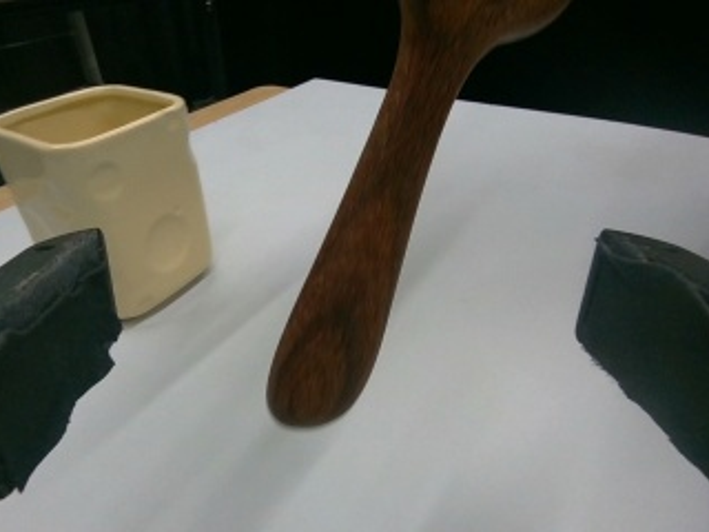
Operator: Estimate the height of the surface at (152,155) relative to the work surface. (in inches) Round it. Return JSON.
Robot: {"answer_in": 4}
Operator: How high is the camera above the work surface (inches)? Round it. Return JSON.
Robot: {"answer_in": 7}
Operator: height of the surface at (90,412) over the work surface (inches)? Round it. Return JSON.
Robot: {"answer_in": 0}
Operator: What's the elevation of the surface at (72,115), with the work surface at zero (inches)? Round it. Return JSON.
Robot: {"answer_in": 4}
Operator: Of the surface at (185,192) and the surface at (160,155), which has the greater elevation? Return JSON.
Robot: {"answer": "surface at (160,155)"}
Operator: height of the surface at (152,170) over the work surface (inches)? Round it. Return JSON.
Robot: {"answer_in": 3}
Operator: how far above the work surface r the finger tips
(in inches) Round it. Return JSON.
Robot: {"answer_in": 5}
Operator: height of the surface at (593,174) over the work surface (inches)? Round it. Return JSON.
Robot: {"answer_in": 0}
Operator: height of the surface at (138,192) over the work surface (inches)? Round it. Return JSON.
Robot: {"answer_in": 3}
